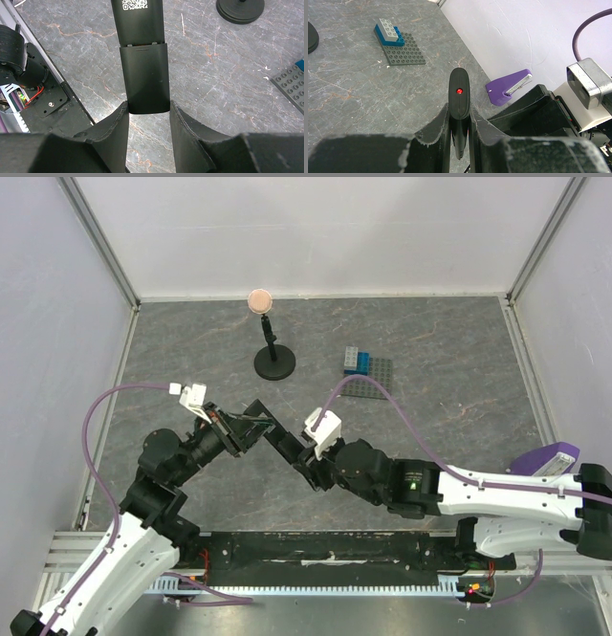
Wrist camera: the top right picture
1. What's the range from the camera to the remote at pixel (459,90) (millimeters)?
Close to 106 millimeters.
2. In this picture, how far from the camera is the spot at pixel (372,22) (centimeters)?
Depth: 46.7 centimeters.
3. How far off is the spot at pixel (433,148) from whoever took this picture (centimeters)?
Somewhere near 4.9 centimeters.
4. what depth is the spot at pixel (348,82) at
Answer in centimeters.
Looks like 33.1 centimeters.
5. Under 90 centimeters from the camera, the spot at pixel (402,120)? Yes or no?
Yes
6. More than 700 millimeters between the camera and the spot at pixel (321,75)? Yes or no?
No
